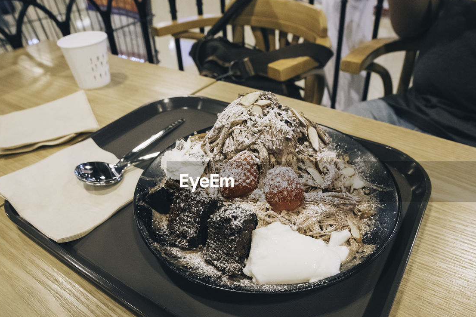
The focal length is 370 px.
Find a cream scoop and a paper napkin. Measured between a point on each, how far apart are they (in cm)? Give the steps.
Cream scoop: pixel (290, 256), depth ≈ 27.6 cm
Paper napkin: pixel (65, 192), depth ≈ 37.0 cm
Difference across the image ≈ 22.0 cm
Depth difference = 37.0 − 27.6 = 9.4 cm
Straight-line distance = √(difference across the image² + depth difference²) = √(22.0² + 9.4²) = 23.9 cm
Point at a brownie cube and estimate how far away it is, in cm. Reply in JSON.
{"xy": [229, 238], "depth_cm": 27.7}
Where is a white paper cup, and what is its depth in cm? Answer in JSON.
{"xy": [87, 58], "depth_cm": 53.9}
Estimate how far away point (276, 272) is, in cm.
26.9
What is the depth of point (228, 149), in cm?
34.6
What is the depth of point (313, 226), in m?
0.32
